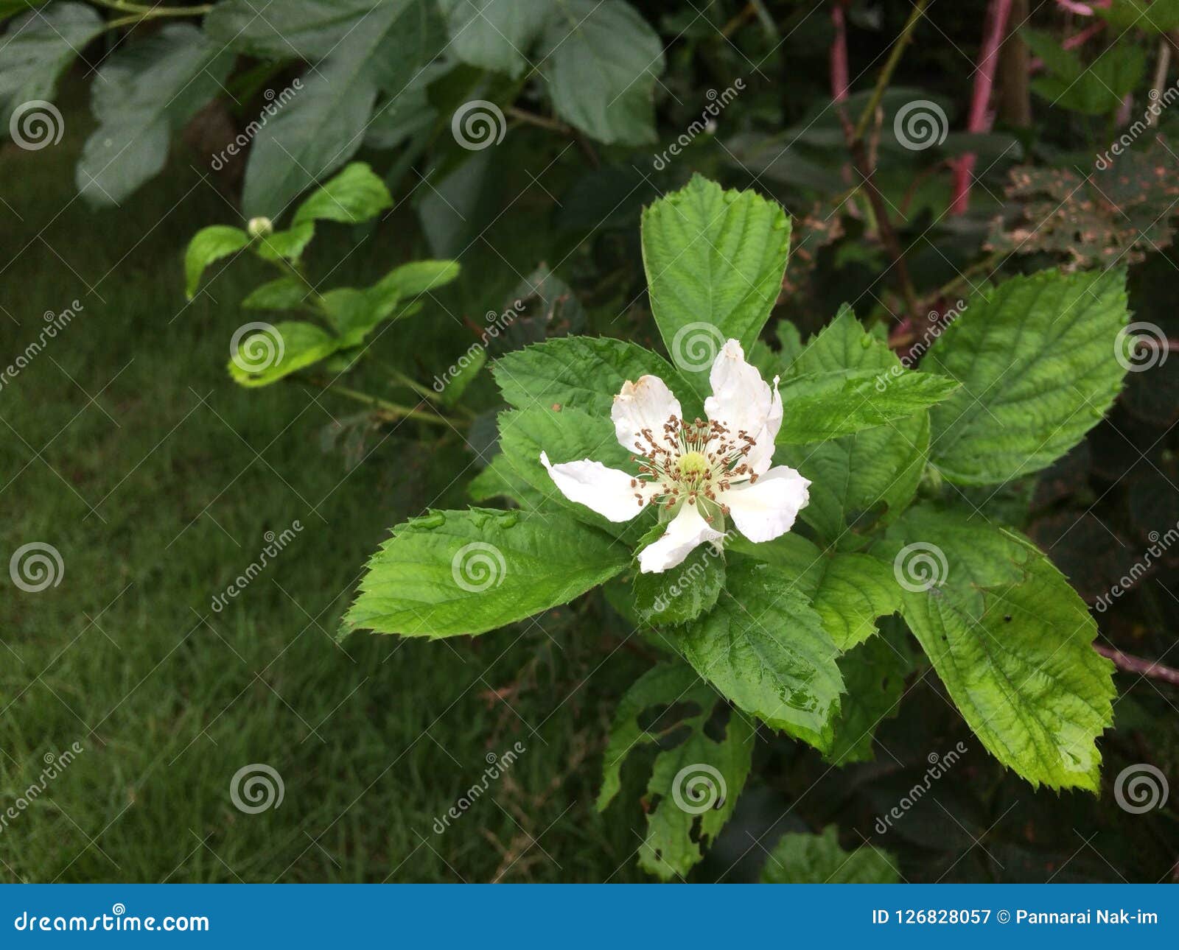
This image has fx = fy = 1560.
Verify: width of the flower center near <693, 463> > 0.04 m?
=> no
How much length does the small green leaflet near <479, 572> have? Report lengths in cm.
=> Around 4.7 cm long.
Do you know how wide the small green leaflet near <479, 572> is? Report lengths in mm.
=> roughly 21 mm
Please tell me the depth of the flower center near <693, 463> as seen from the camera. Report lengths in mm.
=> I'd say 279 mm.
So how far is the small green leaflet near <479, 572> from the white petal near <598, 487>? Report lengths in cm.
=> Close to 2.8 cm.
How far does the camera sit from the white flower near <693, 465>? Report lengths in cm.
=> Maybe 27.9 cm.
